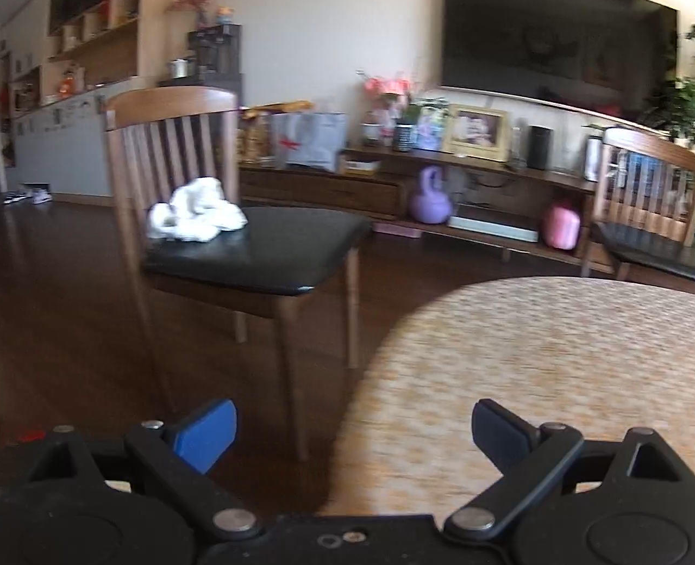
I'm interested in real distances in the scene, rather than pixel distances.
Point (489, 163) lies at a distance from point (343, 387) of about 1.23 m.
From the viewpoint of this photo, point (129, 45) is 2.25 m away.
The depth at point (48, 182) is 3.10 m.
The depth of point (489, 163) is 1.71 m.
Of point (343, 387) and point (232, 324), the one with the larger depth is point (232, 324).
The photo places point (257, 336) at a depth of 1.28 m.
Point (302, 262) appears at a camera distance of 0.71 m.
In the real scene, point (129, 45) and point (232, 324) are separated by 2.40 m, point to point.
